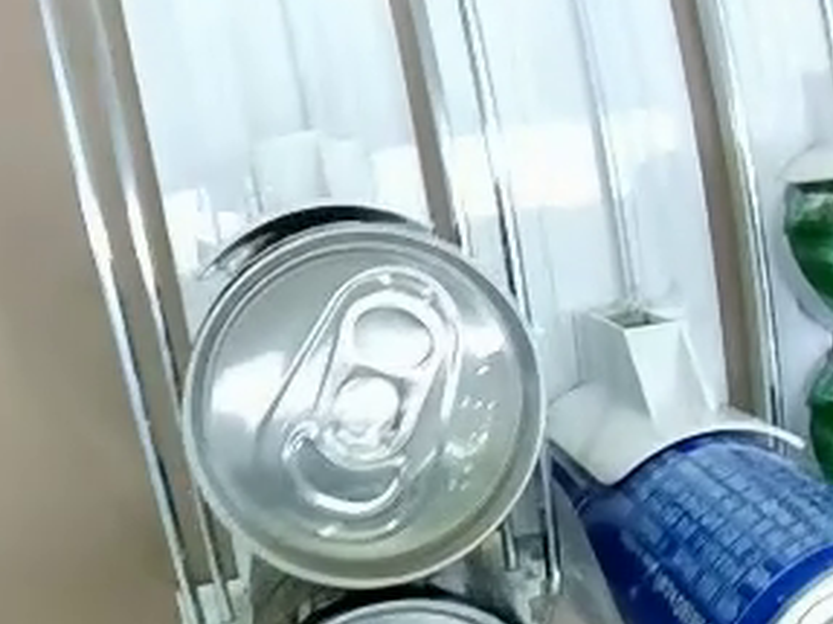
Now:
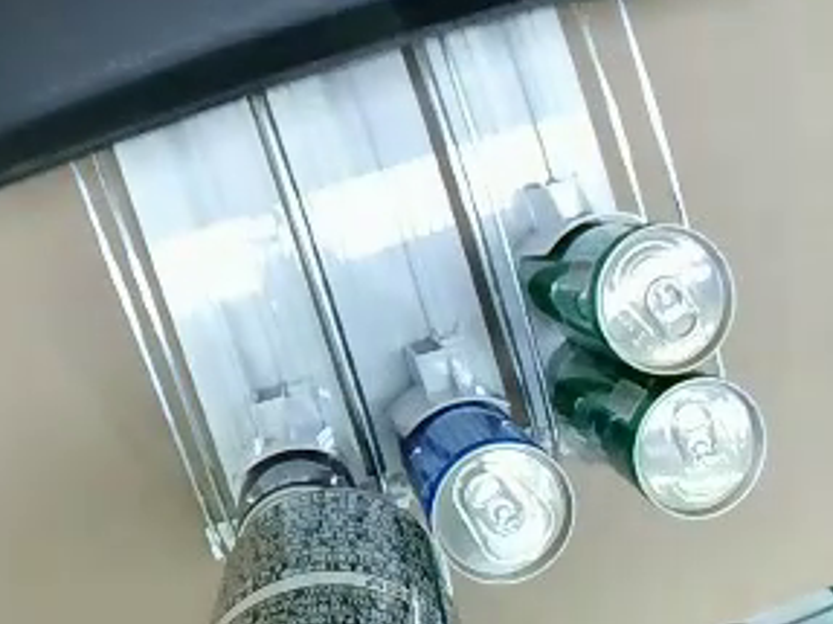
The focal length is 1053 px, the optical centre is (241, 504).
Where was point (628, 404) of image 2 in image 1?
out of view
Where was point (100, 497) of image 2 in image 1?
[1, 508]
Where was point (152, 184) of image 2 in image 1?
out of view
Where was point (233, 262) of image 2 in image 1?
[291, 114]
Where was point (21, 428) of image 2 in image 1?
out of view
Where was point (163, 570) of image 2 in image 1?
out of view
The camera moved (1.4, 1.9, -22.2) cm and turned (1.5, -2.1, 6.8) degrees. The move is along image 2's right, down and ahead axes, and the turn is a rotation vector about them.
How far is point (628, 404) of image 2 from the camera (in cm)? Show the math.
In image 1: out of view, so can't triangulate
Depth ≈ 36.5 cm
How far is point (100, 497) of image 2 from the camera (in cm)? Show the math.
In image 1: (1, 508)
Lens distortion: small
Corrected for the turn = (1, 508) rotated by (-1.5, 2.1, -6.8) degrees = (45, 561)
Disparity in y = 561 − 497 = 64 px
Pixels from centre = 561 − 504 = 57 px
Depth = (focal length × move down − pixels from centre × move ahead) ÷ disparity = (1053 × 1.9 − 57 × (-22.2)) ÷ 64 = (2000.7 − (-1265.4)) ÷ 64 = 3266.1 ÷ 64 = 51.0 cm
